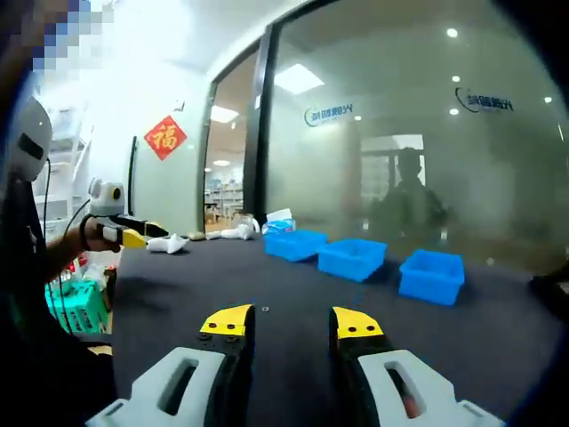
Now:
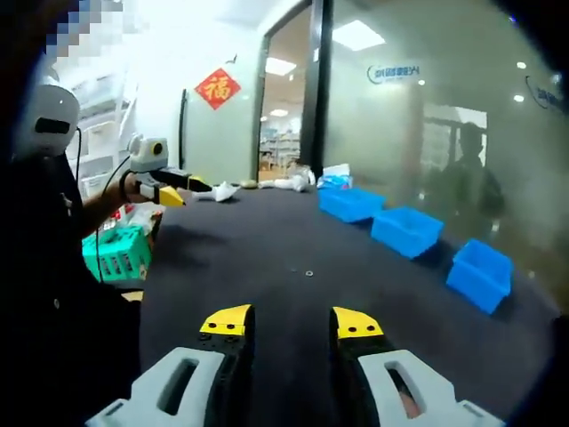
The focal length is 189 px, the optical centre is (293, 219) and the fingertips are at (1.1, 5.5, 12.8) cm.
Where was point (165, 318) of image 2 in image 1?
[136, 359]
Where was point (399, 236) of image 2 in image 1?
[346, 264]
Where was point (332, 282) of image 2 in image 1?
[290, 313]
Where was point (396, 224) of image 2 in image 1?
[341, 254]
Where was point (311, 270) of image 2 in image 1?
[267, 306]
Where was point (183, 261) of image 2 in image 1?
[145, 307]
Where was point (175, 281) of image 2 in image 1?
[140, 325]
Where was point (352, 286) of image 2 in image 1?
[309, 313]
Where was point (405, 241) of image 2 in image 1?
[352, 267]
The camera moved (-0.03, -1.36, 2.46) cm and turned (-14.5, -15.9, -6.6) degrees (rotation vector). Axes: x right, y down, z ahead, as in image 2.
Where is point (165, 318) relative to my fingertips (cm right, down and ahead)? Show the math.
Same point in image 1: (136, 359)
Lens distortion: too large to triangulate
Depth by eye ≈ 14.5 cm
Right of the camera ≈ -13.5 cm
Down from the camera ≈ 10.5 cm
Offset = (right, down, depth) − fingertips = (-13.5, 10.5, 14.5) − (1.1, 5.5, 12.8) = (-14.6, 5.0, 1.7) cm
Is that point where the fingertips would close? no
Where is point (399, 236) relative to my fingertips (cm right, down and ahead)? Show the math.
Same point in image 1: (346, 264)
Lens distortion: too large to triangulate
Depth by eye ≈ 30.8 cm
Right of the camera ≈ 19.6 cm
Down from the camera ≈ 3.1 cm
Offset = (right, down, depth) − fingertips = (19.6, 3.1, 30.8) − (1.1, 5.5, 12.8) = (18.5, -2.4, 18.0) cm
Is that point where the fingertips would close? no
